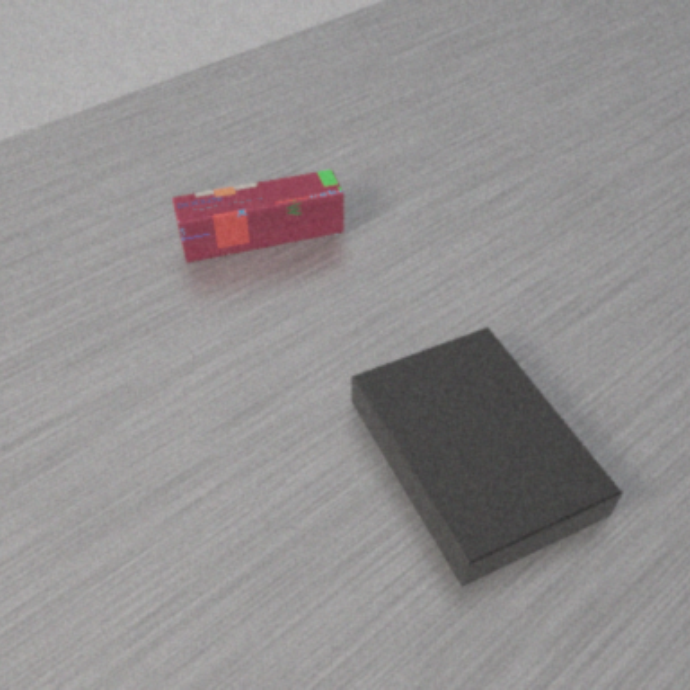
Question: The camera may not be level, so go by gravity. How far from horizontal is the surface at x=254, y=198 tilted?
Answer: about 1°

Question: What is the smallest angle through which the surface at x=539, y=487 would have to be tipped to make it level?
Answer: about 0°

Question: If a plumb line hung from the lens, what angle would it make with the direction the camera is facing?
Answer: about 42°

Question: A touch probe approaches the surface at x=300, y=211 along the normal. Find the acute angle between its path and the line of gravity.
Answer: about 89°

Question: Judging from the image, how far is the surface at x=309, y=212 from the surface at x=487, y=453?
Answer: about 0.141 m

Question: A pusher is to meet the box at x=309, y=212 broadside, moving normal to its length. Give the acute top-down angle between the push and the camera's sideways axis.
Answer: about 72°

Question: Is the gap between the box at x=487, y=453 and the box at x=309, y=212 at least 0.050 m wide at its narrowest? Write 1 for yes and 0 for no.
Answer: 1

